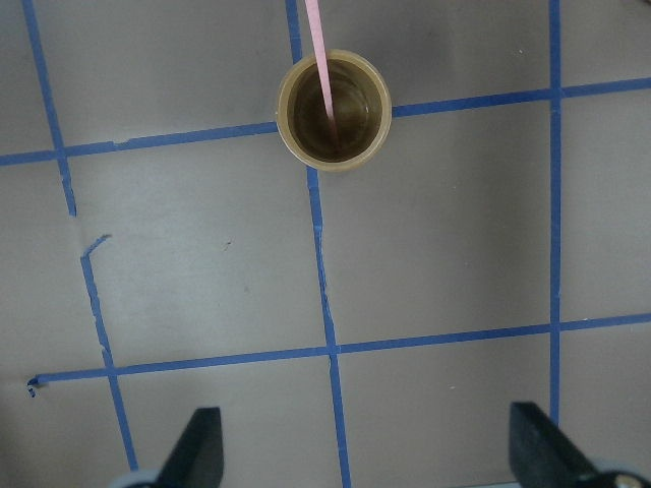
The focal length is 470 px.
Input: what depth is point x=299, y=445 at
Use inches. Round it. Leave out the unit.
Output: 21
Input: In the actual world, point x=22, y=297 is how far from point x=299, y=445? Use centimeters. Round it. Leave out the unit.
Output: 34
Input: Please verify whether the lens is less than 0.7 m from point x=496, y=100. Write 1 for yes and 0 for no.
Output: 1
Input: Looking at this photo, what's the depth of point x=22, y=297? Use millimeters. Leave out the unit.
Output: 505
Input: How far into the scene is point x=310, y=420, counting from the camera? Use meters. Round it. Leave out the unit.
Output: 0.54
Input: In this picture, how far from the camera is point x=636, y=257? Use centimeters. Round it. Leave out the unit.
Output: 48
